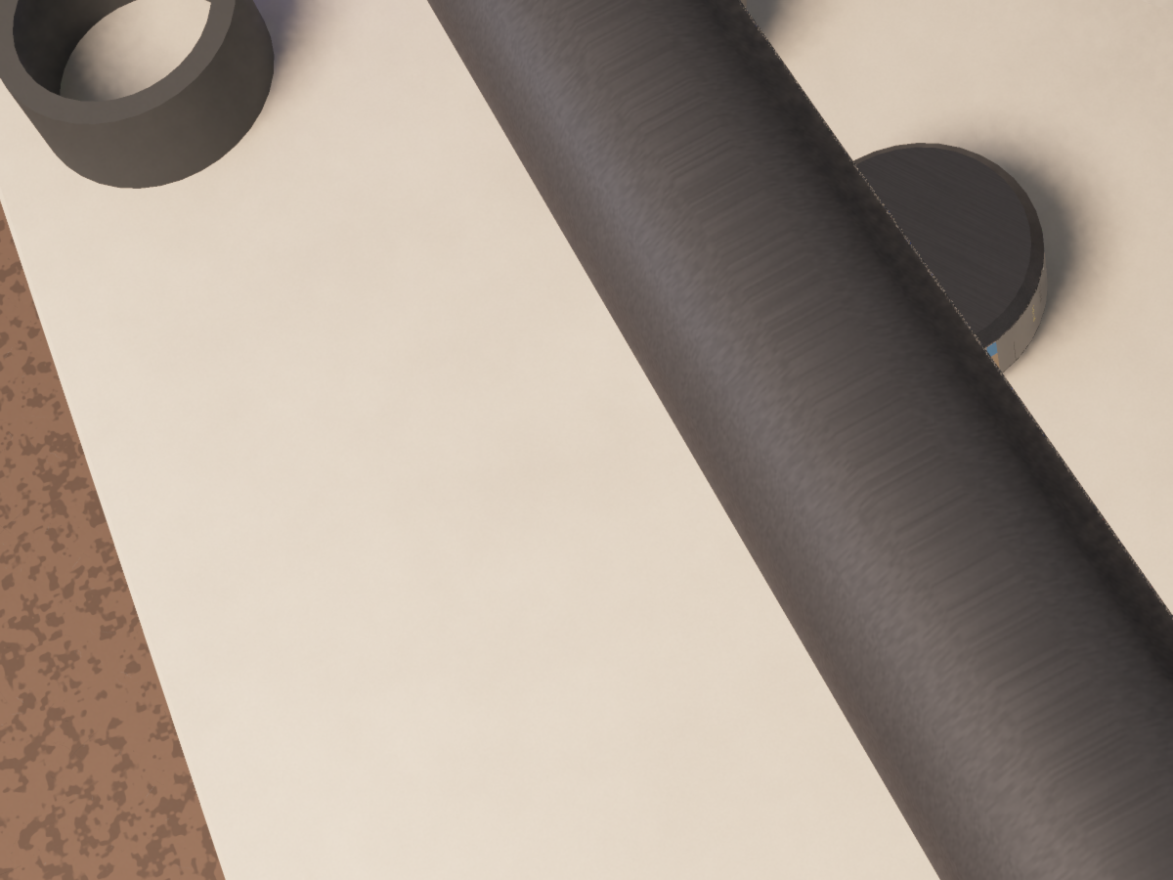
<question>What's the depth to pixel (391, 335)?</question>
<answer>0.994 meters</answer>
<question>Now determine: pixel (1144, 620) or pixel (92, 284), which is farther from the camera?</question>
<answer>pixel (92, 284)</answer>
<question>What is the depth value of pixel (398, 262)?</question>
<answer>1.005 meters</answer>
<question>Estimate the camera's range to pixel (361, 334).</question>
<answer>0.996 meters</answer>
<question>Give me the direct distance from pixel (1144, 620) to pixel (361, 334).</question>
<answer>0.667 meters</answer>
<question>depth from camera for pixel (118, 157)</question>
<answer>1.019 meters</answer>
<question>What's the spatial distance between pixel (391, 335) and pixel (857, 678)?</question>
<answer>0.645 meters</answer>
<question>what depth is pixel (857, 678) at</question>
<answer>0.360 meters</answer>
